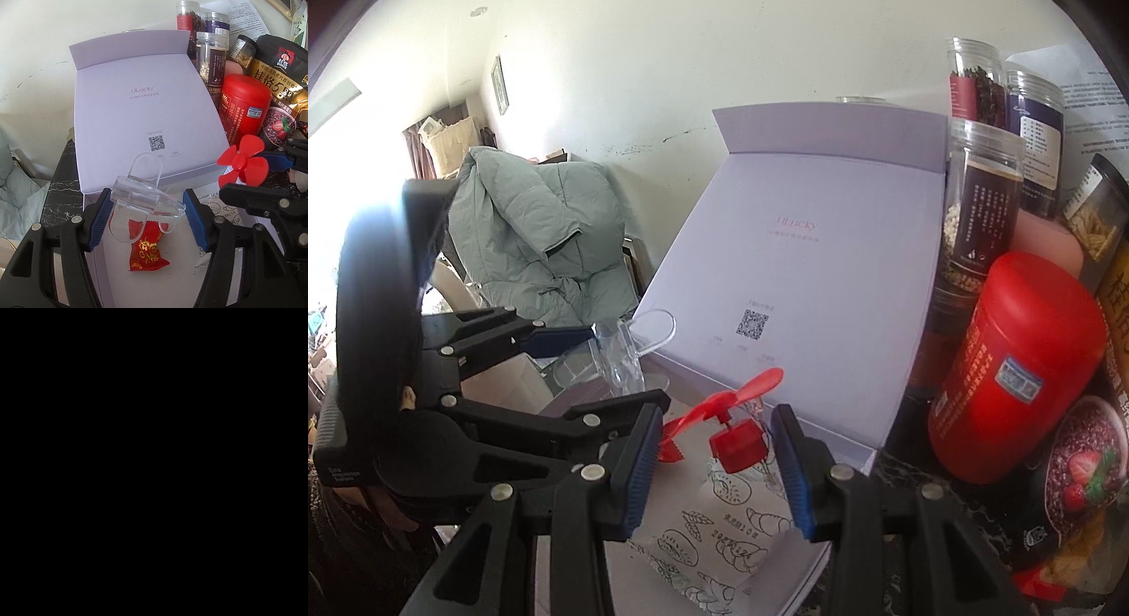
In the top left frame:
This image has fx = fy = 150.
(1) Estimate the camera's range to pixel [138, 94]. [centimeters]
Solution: I'd say 20.9 centimeters.
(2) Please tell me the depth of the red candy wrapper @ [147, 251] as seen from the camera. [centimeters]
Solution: The camera is 14.4 centimeters from the red candy wrapper @ [147, 251].
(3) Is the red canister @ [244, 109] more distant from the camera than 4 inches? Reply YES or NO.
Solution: YES
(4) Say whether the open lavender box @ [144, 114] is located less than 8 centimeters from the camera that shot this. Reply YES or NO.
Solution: NO
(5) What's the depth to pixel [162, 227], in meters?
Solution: 0.172 meters.
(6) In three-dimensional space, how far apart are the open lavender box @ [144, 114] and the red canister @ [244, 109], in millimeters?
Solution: My estimate is 170 millimeters.
